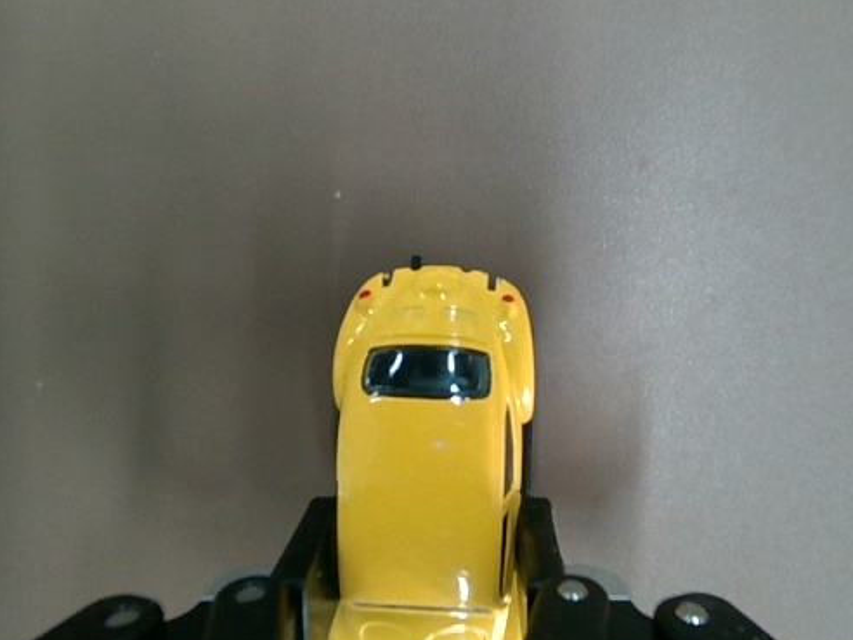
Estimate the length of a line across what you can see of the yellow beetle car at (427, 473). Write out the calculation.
Actual span: about 3.6 cm
Endpoints: (336, 472), (522, 475)
Span in pixels = sqrt((522 - 336)^2 + (475 - 472)^2) = 186 px
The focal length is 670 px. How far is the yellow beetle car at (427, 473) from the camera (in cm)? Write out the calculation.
Distance = focal length * actual span / span in pixels = 670 * 3.6 / 186 = 13.0 cm
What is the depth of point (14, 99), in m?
0.166
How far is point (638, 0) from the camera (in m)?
0.154
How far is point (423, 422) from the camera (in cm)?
12.4
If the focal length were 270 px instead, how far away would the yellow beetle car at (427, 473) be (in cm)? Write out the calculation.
Distance = focal length * actual span / span in pixels = 270 * 3.6 / 186 = 5.2 cm
